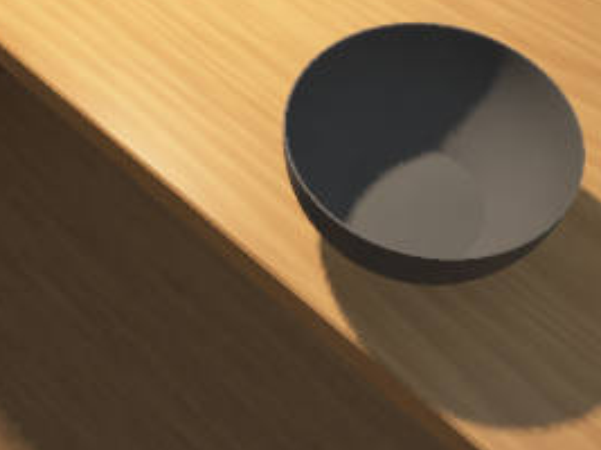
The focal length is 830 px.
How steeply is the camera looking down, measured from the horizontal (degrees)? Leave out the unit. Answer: 57
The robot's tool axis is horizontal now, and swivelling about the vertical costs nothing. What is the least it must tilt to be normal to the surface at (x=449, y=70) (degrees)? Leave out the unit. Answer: 18
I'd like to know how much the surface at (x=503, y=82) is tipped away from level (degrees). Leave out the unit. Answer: 78
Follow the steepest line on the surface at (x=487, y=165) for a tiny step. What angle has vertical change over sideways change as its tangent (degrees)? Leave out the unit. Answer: 43
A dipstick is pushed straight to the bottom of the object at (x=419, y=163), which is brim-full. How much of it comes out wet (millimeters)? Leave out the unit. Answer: 67
